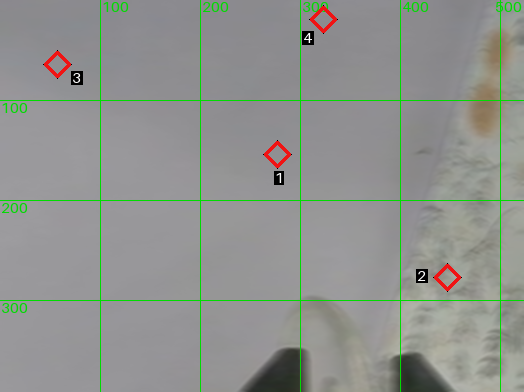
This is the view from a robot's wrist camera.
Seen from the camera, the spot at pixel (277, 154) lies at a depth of 22 inches.
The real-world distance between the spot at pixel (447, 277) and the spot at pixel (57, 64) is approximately 13 inches.
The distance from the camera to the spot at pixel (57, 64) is 18 inches.
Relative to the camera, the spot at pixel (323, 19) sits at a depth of 20 inches.
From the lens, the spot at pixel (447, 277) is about 22 inches away.
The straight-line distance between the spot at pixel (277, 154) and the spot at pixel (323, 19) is 4 inches.
